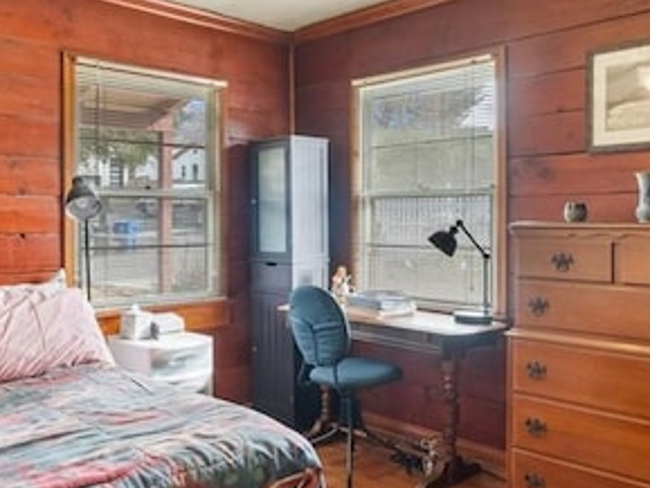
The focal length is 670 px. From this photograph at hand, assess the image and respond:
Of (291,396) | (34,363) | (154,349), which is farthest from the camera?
(291,396)

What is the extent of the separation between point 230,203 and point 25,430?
233 centimetres

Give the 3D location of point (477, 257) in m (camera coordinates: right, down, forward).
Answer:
(0.79, 0.06, 3.56)

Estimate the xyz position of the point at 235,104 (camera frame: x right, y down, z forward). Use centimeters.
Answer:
(-56, -87, 410)

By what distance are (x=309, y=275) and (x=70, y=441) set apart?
229cm

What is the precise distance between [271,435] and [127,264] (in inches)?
80.8

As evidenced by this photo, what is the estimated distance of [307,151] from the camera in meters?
3.96

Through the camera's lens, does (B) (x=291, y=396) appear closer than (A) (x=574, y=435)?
No

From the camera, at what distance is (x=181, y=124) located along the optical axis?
3.90 metres

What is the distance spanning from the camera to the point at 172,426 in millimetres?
1945

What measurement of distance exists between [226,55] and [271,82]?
0.37m

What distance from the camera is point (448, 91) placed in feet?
12.0

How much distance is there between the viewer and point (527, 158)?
10.8 feet

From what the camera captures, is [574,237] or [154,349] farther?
[154,349]

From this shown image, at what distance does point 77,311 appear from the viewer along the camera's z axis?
283 centimetres

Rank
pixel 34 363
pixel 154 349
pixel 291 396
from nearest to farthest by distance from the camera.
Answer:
pixel 34 363 → pixel 154 349 → pixel 291 396

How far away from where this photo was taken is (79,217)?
10.4ft

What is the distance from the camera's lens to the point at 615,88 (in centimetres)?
297

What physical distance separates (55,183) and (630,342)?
2686mm

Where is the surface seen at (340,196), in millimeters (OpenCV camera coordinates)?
(89, -296, 4136)

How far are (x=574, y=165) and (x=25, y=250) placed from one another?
2.63 m

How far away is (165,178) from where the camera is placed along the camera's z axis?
384 cm
